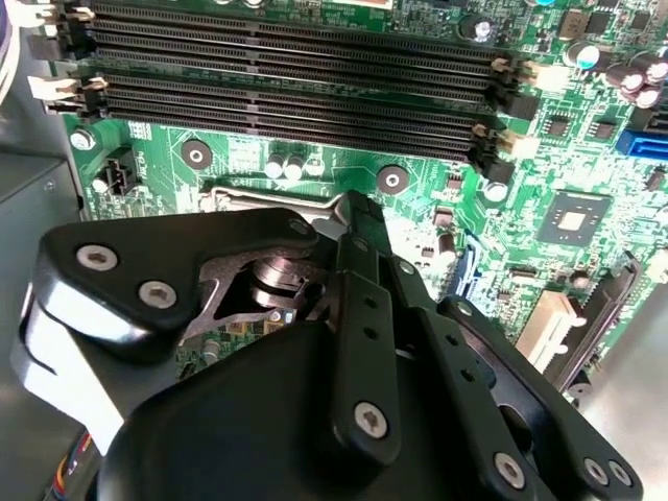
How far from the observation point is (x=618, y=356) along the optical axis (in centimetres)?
20.0

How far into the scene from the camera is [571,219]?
0.525ft

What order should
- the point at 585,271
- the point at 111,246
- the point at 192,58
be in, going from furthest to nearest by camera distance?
the point at 585,271 > the point at 192,58 > the point at 111,246

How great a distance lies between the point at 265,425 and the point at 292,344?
20 millimetres

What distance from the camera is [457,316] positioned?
0.382 feet

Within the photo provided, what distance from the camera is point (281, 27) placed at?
124mm

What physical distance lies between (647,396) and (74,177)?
0.283 m

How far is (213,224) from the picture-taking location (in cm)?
9.7

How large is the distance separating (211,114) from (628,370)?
22.3cm

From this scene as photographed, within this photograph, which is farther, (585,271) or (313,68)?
(585,271)

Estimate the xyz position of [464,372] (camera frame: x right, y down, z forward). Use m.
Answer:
(0.027, 0.026, 0.085)

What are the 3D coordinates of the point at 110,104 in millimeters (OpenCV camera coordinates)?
(-77, -50, 142)

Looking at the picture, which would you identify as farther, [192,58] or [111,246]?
[192,58]

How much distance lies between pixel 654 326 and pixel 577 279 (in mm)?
52

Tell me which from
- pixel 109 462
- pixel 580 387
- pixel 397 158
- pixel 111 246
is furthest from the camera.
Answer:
pixel 580 387

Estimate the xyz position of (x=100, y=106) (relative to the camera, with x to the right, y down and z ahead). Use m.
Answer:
(-0.079, -0.048, 0.139)

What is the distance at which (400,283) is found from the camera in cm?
11.7

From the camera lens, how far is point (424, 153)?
0.474 feet

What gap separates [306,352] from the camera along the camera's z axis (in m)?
0.080

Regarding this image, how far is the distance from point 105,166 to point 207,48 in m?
0.059

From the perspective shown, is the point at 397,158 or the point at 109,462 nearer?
the point at 109,462

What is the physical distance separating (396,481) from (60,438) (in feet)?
0.638

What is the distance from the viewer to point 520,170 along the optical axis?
0.151 m
